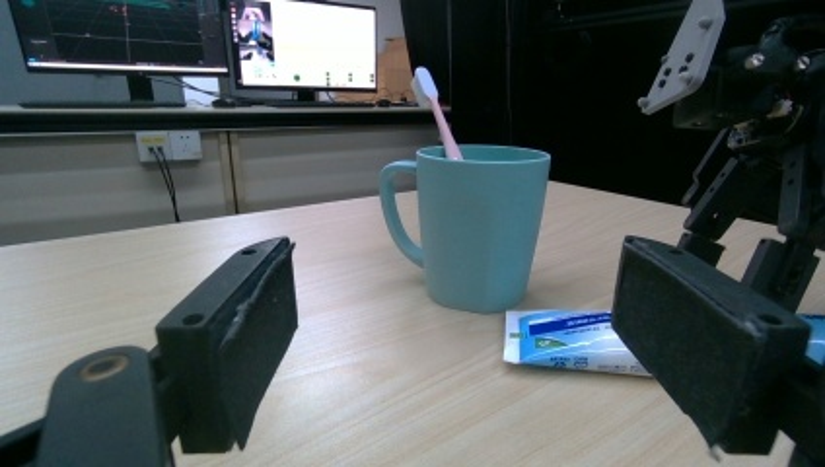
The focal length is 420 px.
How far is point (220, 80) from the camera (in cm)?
164.6
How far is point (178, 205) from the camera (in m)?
1.32
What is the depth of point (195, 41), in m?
1.51
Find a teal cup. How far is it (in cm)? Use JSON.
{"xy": [483, 191], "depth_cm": 24.5}
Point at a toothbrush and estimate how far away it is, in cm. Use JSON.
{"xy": [425, 92], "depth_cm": 31.8}
